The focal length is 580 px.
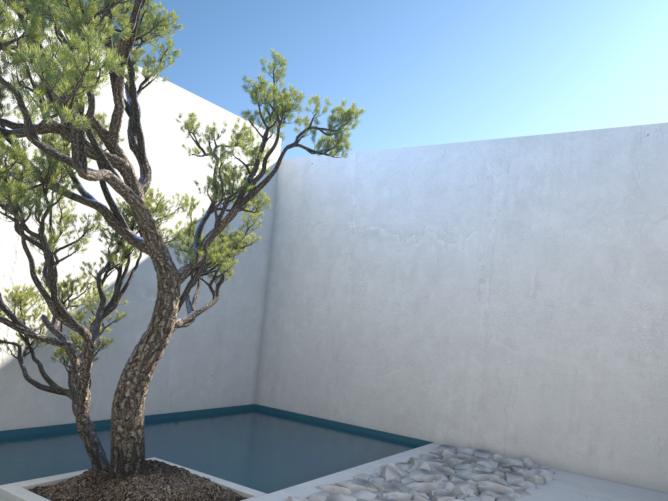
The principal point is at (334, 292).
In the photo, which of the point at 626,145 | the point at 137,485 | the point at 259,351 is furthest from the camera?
the point at 259,351

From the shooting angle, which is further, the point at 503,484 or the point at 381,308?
the point at 381,308

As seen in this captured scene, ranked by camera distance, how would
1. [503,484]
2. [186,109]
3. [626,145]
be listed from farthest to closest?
[186,109] > [626,145] > [503,484]

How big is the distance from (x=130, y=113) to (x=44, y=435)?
8.27 feet

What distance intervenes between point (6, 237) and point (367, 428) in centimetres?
349

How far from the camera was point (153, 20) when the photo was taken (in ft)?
11.6

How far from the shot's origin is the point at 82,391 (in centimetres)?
325

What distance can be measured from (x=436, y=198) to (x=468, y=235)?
1.61 feet

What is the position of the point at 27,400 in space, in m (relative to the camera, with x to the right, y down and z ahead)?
(-2.27, 0.80, 4.27)

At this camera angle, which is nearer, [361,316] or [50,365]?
[50,365]

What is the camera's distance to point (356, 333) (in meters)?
5.75

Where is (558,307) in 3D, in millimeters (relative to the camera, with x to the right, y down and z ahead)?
(1837, 124, 4715)

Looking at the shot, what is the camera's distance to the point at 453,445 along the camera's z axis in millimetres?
5103

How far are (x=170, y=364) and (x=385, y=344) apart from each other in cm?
203

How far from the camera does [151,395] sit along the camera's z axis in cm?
521

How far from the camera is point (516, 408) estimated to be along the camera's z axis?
4.83 m

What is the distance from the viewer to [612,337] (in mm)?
4476

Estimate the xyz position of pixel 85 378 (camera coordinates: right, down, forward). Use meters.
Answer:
(-1.38, 0.48, 3.22)

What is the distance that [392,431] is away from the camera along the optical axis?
5.44 metres

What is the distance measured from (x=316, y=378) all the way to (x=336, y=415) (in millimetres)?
441

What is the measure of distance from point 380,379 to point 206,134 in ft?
9.54

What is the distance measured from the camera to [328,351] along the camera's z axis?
5918mm

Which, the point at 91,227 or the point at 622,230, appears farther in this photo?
the point at 622,230
